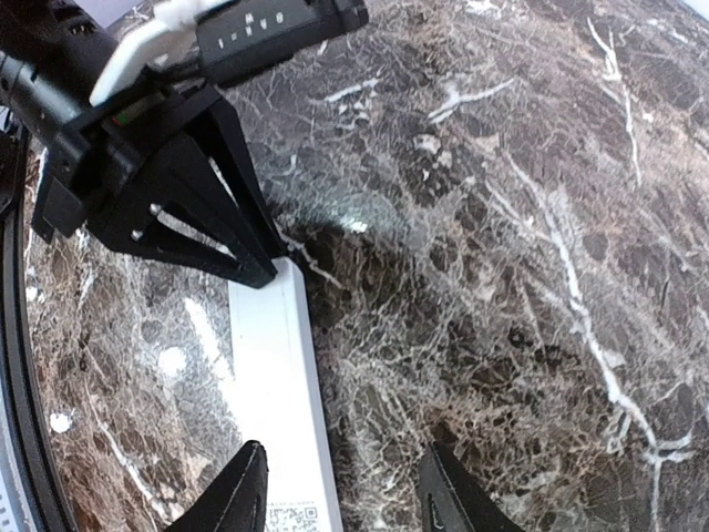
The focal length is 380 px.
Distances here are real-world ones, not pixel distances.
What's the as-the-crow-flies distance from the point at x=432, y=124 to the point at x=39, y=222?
Straight line: 8.4 in.
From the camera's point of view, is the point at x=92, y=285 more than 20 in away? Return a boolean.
False
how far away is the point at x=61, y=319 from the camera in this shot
Around 9.1 in.
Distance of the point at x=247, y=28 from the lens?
Looks like 3.7 in.
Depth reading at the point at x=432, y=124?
It's roughly 8.5 in from the lens.
